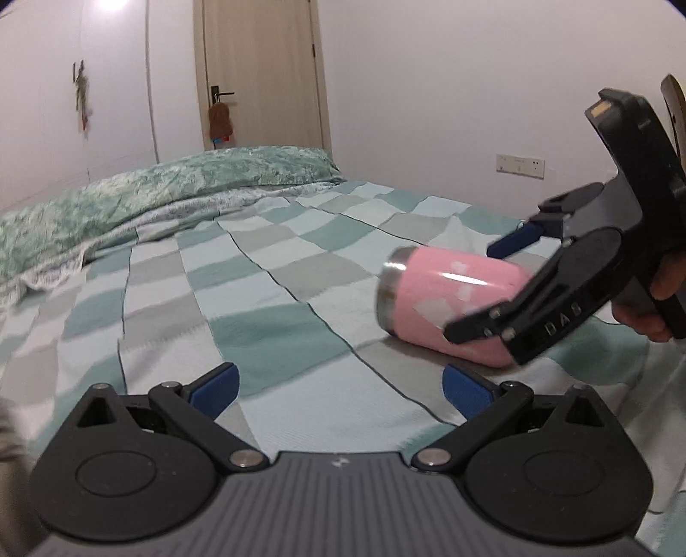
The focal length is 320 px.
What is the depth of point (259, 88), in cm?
173.7
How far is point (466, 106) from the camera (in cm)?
132.8
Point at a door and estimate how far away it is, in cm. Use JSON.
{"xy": [257, 73], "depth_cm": 169.0}
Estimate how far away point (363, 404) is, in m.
0.21
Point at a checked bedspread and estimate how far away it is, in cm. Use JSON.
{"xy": [266, 300], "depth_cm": 34.4}
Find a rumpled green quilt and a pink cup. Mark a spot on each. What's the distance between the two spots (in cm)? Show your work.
Rumpled green quilt: pixel (150, 193), depth ≈ 64.3 cm
Pink cup: pixel (446, 300), depth ≈ 21.1 cm
Gap across the image ≈ 57.9 cm
Depth gap = 64.3 - 21.1 = 43.2 cm
Distance = √(gap across the image² + depth gap²) = √(57.9² + 43.2²) = 72.2 cm
